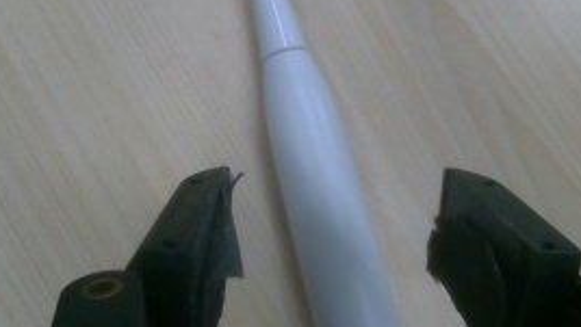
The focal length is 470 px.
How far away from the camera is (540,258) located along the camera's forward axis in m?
0.067

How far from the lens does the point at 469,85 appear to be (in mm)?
182

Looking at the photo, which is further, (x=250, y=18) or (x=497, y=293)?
(x=250, y=18)

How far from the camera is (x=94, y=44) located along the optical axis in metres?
0.162

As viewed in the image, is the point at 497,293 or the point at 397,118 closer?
the point at 497,293

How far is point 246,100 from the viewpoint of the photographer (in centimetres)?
16.7

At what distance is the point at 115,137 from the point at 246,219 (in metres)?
0.052

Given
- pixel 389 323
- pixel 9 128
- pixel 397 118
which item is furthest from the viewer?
pixel 397 118

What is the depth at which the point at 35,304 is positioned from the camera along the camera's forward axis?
145 mm

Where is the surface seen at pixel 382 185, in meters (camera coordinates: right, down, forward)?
(0.033, 0.008, 0.169)

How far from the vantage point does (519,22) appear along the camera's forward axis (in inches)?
7.50

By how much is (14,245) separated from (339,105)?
0.117 m

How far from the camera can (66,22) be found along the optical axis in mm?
162

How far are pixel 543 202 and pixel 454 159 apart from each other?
0.127 ft

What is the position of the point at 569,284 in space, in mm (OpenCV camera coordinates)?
(40, 18, 67)

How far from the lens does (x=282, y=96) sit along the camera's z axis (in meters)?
0.156

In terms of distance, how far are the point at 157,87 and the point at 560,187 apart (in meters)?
0.155

